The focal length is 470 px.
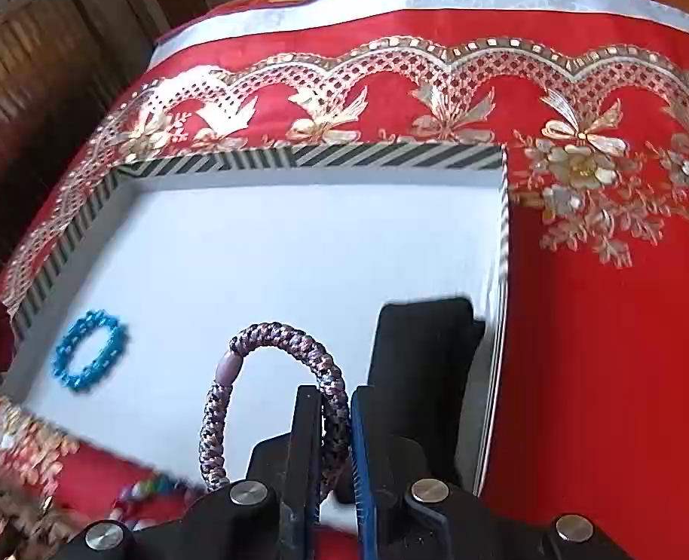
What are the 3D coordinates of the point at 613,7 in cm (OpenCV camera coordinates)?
(24.8, -24.8, 31.8)

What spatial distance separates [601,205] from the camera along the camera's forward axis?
0.270 meters

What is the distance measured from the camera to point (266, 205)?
337 mm

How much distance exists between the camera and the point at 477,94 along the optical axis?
0.348 m

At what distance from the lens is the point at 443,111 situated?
35.4 centimetres

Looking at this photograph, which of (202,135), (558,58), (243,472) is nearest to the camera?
(243,472)

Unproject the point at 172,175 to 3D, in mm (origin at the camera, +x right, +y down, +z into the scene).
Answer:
(-144, -89, 366)

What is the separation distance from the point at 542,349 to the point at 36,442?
331mm

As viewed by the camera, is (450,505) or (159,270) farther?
(159,270)

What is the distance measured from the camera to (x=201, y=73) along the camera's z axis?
455mm

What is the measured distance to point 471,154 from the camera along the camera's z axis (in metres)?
0.280

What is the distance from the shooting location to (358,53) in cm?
38.9

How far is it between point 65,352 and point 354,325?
8.42 inches

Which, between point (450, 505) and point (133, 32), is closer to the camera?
point (450, 505)

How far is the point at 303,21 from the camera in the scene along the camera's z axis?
1.414 feet

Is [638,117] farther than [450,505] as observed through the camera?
Yes

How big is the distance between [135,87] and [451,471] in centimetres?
54.9

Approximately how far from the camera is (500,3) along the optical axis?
354 millimetres

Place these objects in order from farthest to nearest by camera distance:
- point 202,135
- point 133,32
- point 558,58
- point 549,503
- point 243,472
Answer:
1. point 133,32
2. point 202,135
3. point 558,58
4. point 243,472
5. point 549,503

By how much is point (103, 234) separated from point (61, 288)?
6.3cm

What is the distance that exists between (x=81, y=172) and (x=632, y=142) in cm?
54.6

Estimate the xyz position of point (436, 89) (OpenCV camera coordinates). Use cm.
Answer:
(7.7, -15.8, 35.8)

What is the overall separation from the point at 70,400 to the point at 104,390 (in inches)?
1.26
